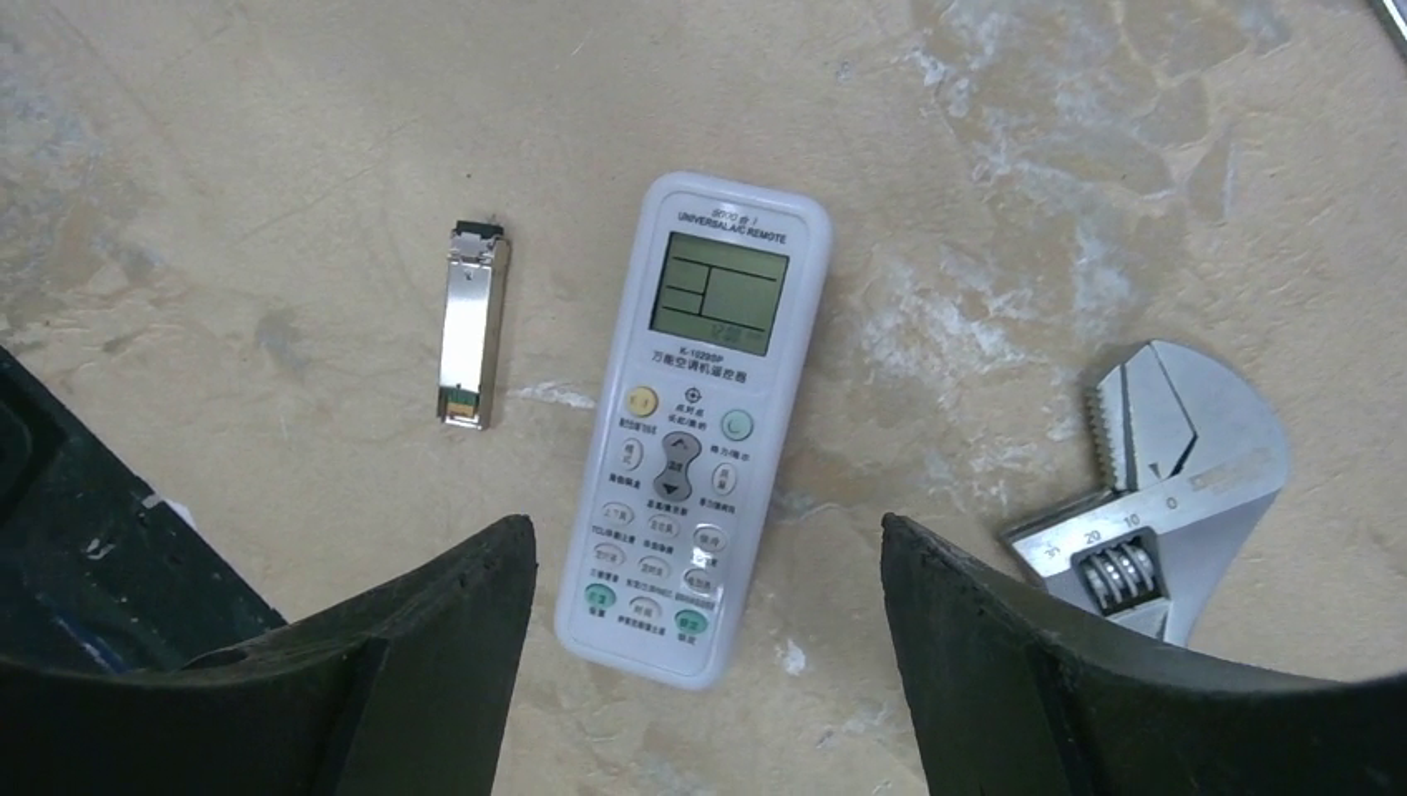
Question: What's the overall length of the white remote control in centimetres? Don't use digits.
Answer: Thirteen centimetres

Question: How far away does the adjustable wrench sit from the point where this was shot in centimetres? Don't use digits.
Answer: Seventeen centimetres

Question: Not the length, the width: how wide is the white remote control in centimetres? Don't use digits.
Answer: Five centimetres

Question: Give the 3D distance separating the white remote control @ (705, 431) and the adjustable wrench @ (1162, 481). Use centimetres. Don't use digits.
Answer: Eleven centimetres

